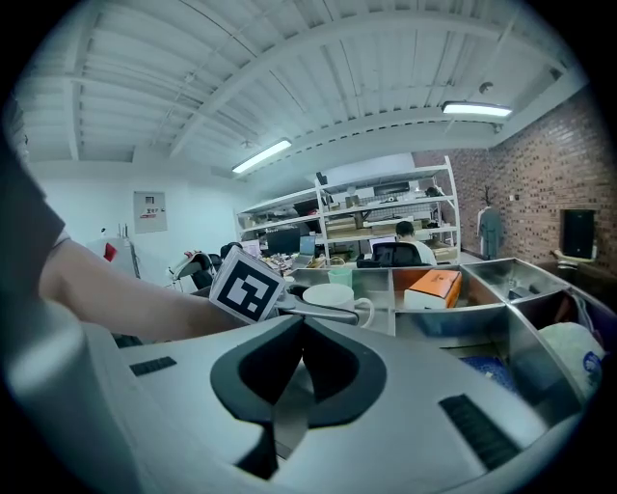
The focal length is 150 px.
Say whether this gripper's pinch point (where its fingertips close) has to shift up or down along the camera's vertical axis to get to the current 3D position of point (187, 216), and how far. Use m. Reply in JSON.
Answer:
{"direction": "up", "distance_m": 0.524}

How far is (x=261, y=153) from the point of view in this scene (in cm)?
189.0

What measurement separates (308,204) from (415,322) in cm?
433.0

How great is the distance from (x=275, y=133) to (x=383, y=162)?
4.14 meters

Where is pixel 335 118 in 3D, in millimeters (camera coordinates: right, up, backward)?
(470, 1955, -1779)

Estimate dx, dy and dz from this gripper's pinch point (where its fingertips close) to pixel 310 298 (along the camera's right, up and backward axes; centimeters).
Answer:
(1.8, -3.6, -12.8)

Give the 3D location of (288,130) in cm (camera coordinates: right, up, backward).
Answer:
(-25.3, 186.9, -199.3)

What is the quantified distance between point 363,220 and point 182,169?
3.03 m

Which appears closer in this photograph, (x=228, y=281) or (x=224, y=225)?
(x=228, y=281)

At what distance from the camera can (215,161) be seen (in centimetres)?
240.5

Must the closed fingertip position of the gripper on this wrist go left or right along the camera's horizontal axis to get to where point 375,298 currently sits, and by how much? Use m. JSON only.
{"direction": "right", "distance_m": 0.217}

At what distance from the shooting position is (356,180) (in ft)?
6.42

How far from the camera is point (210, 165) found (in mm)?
2463

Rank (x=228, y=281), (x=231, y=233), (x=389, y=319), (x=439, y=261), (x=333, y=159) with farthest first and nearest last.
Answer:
(x=231, y=233)
(x=333, y=159)
(x=439, y=261)
(x=389, y=319)
(x=228, y=281)

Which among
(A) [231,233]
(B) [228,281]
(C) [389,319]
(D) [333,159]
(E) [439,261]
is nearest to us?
(B) [228,281]

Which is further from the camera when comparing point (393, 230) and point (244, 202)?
point (244, 202)

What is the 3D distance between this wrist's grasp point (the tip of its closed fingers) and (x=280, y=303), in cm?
7.3

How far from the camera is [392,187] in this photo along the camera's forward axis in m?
5.33

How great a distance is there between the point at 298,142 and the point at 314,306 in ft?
9.38

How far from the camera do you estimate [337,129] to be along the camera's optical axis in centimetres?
197.4

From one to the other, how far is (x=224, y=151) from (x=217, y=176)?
63.3cm

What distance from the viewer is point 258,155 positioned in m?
1.93

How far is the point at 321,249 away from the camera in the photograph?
2511 mm

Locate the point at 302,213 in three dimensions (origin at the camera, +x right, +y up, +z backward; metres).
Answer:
(-0.068, 1.004, -4.482)

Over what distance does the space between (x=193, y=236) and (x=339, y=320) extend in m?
2.67

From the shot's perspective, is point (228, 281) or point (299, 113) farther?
point (299, 113)

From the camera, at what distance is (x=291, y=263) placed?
6.292 feet
